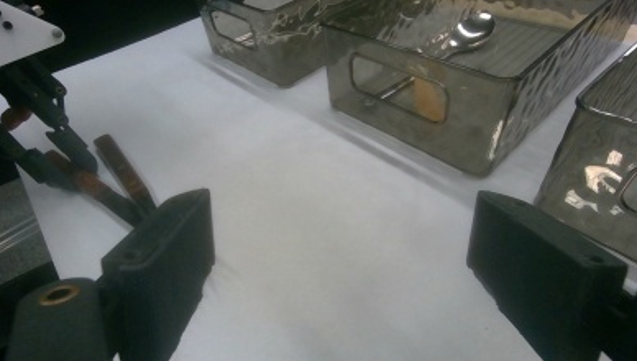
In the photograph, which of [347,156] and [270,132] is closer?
[347,156]

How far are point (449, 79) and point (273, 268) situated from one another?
15.4 cm

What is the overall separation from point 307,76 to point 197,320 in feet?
0.861

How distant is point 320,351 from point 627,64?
23.3cm

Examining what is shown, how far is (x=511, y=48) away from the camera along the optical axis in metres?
0.364

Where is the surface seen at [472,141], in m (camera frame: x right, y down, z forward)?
(0.098, -0.025, 0.231)

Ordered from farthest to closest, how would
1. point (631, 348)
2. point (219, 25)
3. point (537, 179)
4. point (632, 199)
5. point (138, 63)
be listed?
point (138, 63)
point (219, 25)
point (537, 179)
point (632, 199)
point (631, 348)

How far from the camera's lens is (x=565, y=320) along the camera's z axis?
7.0 centimetres

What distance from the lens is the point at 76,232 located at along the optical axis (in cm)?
25.0

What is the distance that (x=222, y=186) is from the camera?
268 mm

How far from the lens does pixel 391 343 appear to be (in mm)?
176

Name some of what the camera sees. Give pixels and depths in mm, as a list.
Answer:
- handles [125, 174]: 287 mm

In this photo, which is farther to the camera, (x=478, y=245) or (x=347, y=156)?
(x=347, y=156)

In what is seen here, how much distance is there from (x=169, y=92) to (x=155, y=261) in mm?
356

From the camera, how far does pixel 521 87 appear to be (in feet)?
0.666

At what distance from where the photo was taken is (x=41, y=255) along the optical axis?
3.419ft

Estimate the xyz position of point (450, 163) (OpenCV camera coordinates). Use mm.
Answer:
(93, -12, 254)

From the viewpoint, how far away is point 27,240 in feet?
3.558
